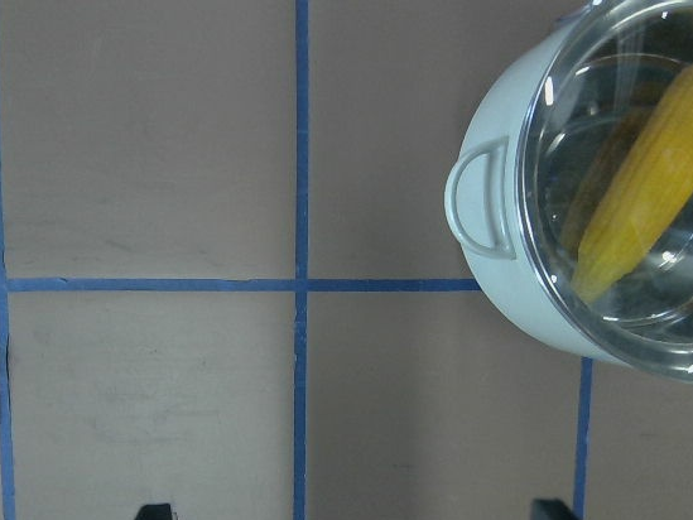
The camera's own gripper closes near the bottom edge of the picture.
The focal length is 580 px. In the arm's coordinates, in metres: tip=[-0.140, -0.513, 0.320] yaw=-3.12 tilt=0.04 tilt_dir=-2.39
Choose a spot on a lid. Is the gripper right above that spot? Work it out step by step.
Lid: at (610, 141)
Where the gripper would land: (305, 344)
Error right in the picture ≈ 0.224 m
Error up in the picture ≈ 0.154 m
Picture right, in the arm's axes = (cos(yaw), sin(yaw)) = (cos(-3.12), sin(-3.12)) = (-1.000, -0.022)
Picture up, in the arm's axes = (-sin(yaw), cos(yaw)) = (0.022, -1.000)
Move = error right × picture right + error up × picture up = 0.224 × (-1.000, -0.022) + 0.154 × (0.022, -1.000) = (-0.221, -0.159) m
New position = tip + move = (-0.140, -0.513) + (-0.221, -0.159) = (-0.361, -0.672) m
Distance to move = √((-0.221)² + (-0.159)²) = 0.272 m
Lined up (within 0.02 m)? 0.272 ≥ 0.02, so no
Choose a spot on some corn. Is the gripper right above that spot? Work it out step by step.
Corn: at (658, 176)
Where the gripper would land: (305, 344)
Error right in the picture ≈ 0.229 m
Error up in the picture ≈ 0.123 m
Picture right, in the arm's axes = (cos(yaw), sin(yaw)) = (cos(-3.12), sin(-3.12)) = (-1.000, -0.022)
Picture up, in the arm's axes = (-sin(yaw), cos(yaw)) = (0.022, -1.000)
Move = error right × picture right + error up × picture up = 0.229 × (-1.000, -0.022) + 0.123 × (0.022, -1.000) = (-0.226, -0.128) m
New position = tip + move = (-0.140, -0.513) + (-0.226, -0.128) = (-0.366, -0.641) m
Distance to move = √((-0.226)² + (-0.128)²) = 0.260 m
Lined up (within 0.02 m)? 0.260 ≥ 0.02, so no
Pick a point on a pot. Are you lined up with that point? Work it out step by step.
Pot: at (591, 85)
Where the gripper would land: (305, 344)
Error right in the picture ≈ 0.201 m
Error up in the picture ≈ 0.191 m
Picture right, in the arm's axes = (cos(yaw), sin(yaw)) = (cos(-3.12), sin(-3.12)) = (-1.000, -0.022)
Picture up, in the arm's axes = (-sin(yaw), cos(yaw)) = (0.022, -1.000)
Move = error right × picture right + error up × picture up = 0.201 × (-1.000, -0.022) + 0.191 × (0.022, -1.000) = (-0.197, -0.195) m
New position = tip + move = (-0.140, -0.513) + (-0.197, -0.195) = (-0.337, -0.708) m
Distance to move = √((-0.197)² + (-0.195)²) = 0.277 m
Lined up (within 0.02 m)? 0.277 ≥ 0.02, so no
